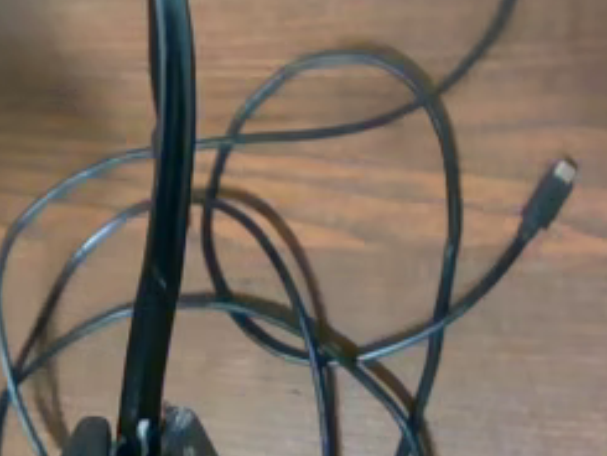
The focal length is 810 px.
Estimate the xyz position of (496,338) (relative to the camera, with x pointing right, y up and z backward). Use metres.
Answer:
(0.072, -0.043, -0.340)

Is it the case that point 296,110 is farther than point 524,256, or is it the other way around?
point 296,110

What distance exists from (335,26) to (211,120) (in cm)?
7.3

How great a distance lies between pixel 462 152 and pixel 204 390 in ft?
0.496

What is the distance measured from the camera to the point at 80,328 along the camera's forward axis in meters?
0.384

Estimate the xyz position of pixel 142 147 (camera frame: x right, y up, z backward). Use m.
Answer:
(-0.081, 0.041, -0.399)

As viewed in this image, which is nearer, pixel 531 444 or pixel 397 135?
pixel 531 444

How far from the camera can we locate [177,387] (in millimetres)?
365

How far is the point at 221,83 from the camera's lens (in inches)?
15.67

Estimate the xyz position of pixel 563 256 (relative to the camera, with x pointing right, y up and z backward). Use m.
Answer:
(0.097, -0.011, -0.342)

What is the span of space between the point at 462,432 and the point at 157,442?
26.4 cm

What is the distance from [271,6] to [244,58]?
0.030 meters

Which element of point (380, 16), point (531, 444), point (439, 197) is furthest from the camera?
point (380, 16)

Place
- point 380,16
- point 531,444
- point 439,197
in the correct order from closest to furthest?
1. point 531,444
2. point 439,197
3. point 380,16

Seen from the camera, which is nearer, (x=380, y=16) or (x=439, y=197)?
(x=439, y=197)

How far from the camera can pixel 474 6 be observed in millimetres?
375

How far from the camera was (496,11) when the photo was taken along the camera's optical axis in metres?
0.373

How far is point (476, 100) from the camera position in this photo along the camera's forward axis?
14.37 inches

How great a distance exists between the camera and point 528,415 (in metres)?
0.331

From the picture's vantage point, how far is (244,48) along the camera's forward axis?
0.399 metres

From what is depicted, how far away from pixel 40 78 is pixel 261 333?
0.633 ft

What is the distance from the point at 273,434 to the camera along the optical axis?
351 millimetres

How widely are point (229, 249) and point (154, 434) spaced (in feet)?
0.941
